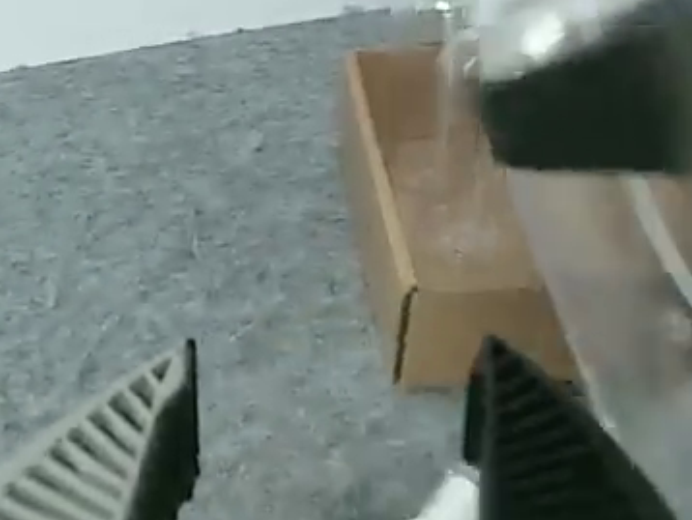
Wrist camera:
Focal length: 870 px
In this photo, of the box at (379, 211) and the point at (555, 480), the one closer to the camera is the point at (555, 480).
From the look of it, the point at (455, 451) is 26.6 centimeters from the camera.
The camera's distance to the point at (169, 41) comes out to 44.2 centimeters.
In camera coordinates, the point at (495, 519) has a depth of 9.0 centimeters.
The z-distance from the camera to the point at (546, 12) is 12.9 centimeters.
